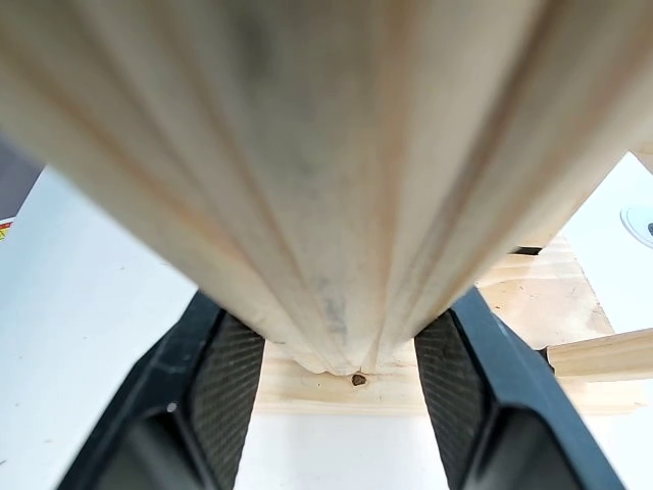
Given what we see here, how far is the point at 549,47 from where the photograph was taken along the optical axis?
33mm

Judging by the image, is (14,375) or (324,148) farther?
(14,375)

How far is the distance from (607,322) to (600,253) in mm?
65

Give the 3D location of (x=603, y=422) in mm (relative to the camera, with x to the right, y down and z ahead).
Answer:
(149, 94, 170)

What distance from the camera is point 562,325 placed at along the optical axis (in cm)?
20.4

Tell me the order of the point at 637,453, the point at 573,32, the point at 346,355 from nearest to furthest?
the point at 573,32, the point at 346,355, the point at 637,453

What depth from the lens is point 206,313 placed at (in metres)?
0.066

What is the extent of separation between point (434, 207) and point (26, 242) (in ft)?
0.988

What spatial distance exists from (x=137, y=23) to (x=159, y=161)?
0.052 ft

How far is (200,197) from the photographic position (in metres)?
0.047

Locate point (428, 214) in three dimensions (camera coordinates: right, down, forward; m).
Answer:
(0.014, -0.006, 0.048)

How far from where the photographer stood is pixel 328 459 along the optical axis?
0.163 meters

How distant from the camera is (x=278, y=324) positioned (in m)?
0.070

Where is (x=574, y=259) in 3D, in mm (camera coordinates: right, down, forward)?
(185, 6, 240)

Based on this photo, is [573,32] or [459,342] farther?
[459,342]

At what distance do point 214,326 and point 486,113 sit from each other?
6.0cm

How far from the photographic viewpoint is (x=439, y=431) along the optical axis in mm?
73

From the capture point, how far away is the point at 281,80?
0.035m

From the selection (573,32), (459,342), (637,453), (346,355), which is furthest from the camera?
(637,453)

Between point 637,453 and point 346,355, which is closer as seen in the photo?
point 346,355

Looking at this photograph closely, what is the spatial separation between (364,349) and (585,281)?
0.760ft

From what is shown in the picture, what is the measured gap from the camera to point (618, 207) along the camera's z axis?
0.926 ft
